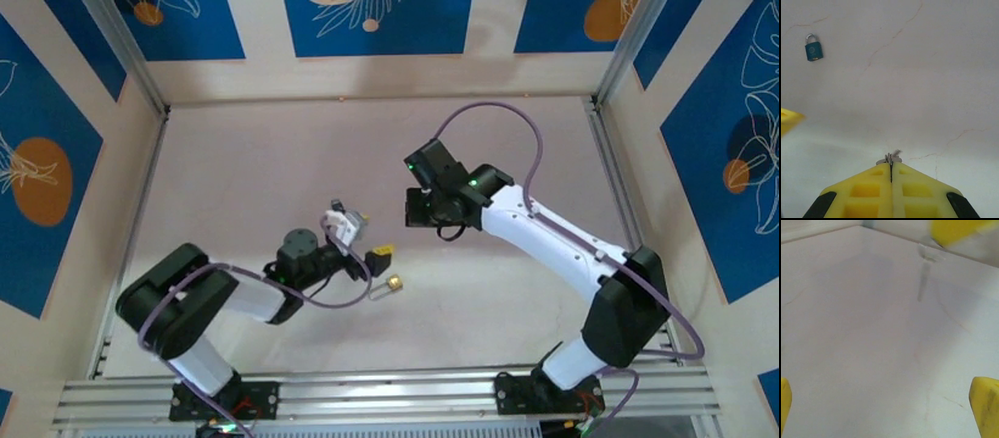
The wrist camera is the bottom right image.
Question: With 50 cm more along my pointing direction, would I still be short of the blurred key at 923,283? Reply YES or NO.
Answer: NO.

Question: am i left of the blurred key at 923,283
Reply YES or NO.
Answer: YES.

